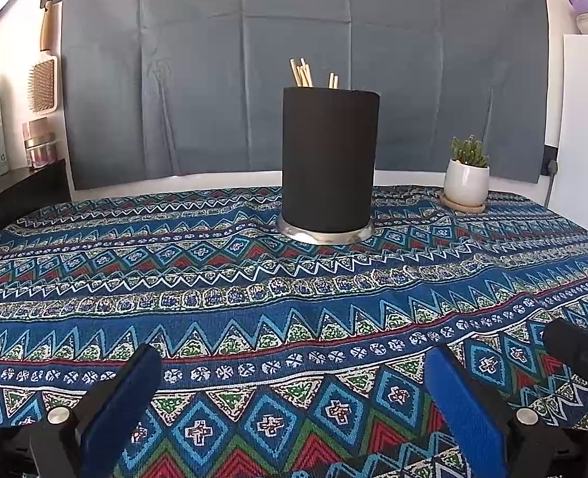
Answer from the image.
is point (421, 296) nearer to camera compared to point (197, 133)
yep
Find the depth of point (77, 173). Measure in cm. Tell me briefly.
Point (77, 173) sits about 56.8 cm away.
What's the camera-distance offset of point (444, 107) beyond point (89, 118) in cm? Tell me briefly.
Approximately 9.7 cm.
